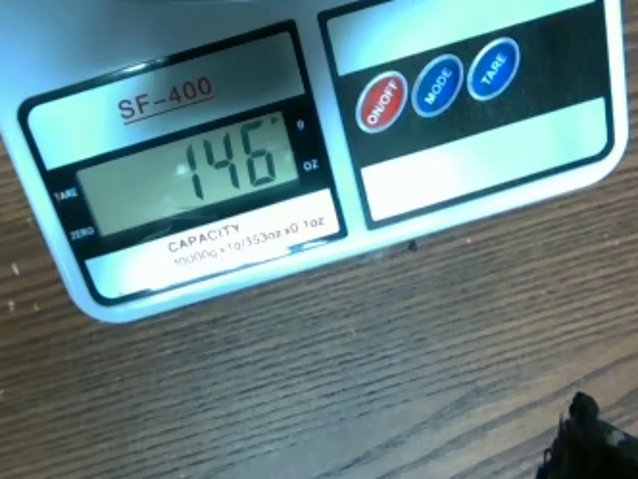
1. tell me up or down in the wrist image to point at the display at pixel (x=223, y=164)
up
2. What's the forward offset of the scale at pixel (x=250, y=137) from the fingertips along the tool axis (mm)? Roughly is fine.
77
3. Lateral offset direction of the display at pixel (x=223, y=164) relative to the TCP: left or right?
left
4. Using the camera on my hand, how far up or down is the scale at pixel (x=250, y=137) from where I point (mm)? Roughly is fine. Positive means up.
+24
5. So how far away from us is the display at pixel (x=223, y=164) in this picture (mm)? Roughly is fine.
155
